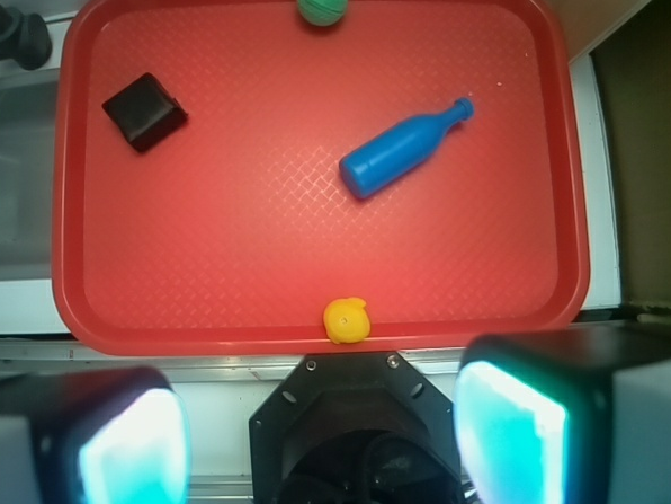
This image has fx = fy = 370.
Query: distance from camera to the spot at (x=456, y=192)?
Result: 11.8 in or so.
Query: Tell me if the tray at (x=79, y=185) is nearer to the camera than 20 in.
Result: yes
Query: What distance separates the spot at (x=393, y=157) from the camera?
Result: I'd estimate 10.6 in.
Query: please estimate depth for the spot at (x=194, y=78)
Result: Somewhere near 11.4 in.
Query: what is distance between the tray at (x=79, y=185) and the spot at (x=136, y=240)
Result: Roughly 2.5 in in a straight line.
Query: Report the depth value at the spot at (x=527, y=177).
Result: 12.0 in.
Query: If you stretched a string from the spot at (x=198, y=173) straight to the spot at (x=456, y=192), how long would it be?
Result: About 8.0 in apart.
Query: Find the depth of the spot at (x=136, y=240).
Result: Its depth is about 10.9 in.
